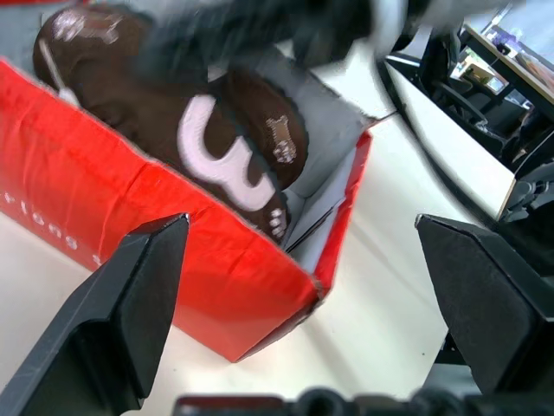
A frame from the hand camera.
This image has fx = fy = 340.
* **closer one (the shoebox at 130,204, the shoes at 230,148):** the shoebox
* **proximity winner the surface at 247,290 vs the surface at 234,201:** the surface at 247,290
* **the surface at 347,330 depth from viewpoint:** 23 centimetres
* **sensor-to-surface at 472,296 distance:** 8 centimetres
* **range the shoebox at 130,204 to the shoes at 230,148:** 7 centimetres
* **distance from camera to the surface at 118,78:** 17 centimetres
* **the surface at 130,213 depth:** 13 centimetres
